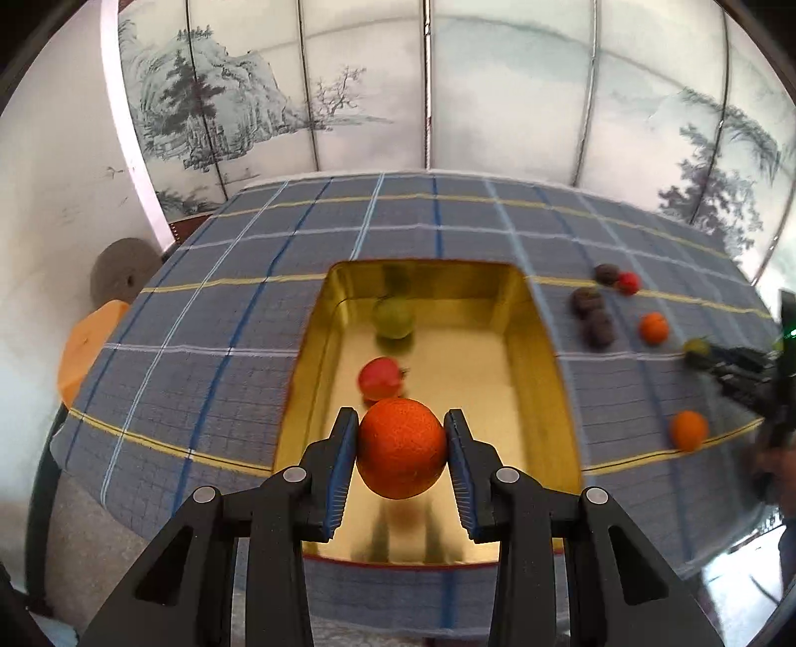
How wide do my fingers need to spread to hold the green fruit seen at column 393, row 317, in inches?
1.3 in.
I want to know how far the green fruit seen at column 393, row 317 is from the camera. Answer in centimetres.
25.2 cm.
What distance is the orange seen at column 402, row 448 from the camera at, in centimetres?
9.8 cm.
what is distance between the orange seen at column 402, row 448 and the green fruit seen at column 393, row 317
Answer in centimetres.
16.3 cm.
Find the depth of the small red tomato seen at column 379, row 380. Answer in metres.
0.213 m.
